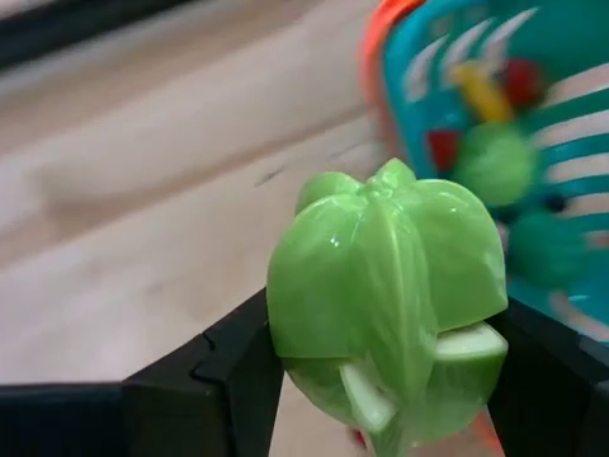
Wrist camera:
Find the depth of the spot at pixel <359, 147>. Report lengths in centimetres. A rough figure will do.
Around 26 cm.
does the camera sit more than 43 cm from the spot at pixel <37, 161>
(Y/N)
N
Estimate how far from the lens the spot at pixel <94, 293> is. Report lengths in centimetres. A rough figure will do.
It's 27 cm away.
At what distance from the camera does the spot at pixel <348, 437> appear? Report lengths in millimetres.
That's 277 mm.
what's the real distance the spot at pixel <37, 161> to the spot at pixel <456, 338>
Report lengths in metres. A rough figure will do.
Straight line: 0.27 m.
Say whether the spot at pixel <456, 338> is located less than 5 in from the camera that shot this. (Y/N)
Y
